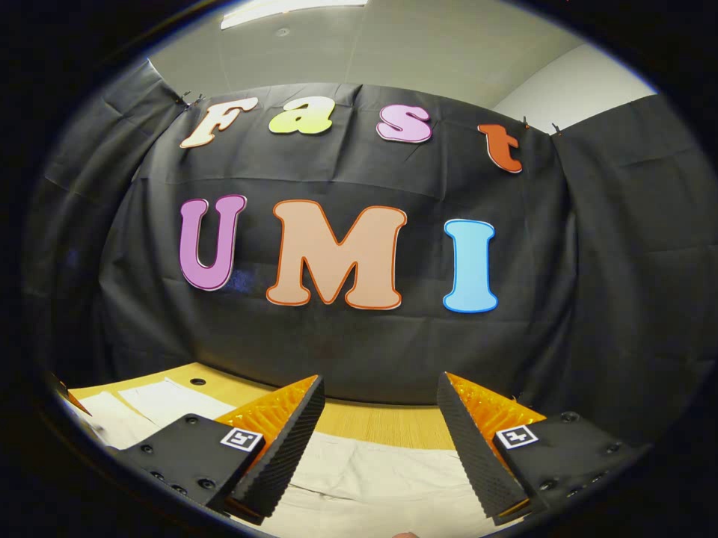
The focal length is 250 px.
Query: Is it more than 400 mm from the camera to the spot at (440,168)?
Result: Yes
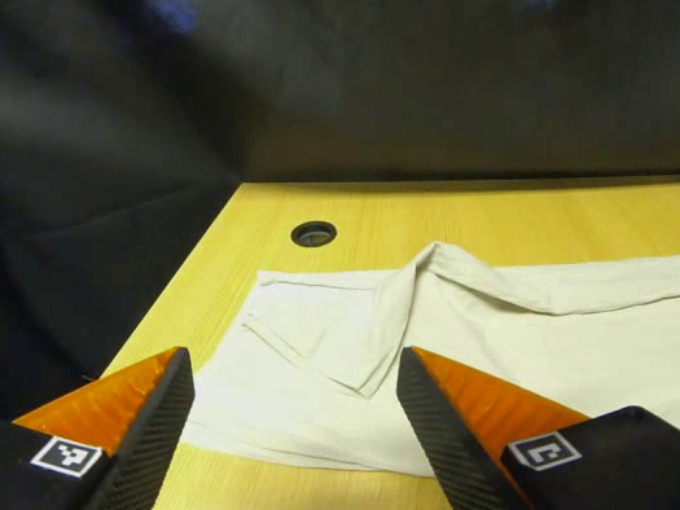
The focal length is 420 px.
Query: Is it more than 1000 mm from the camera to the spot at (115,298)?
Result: No
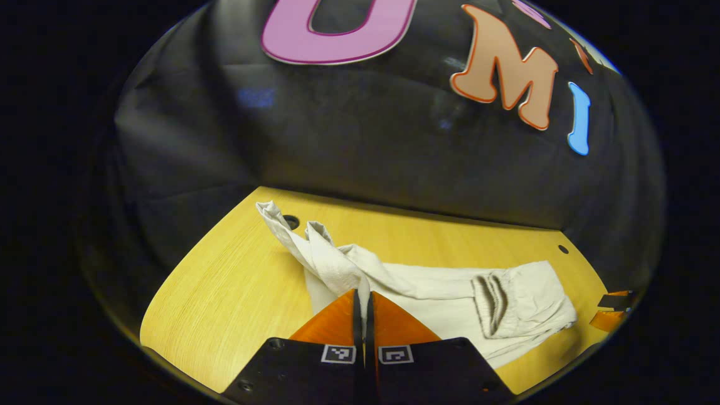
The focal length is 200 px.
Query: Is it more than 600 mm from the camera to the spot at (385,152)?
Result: No
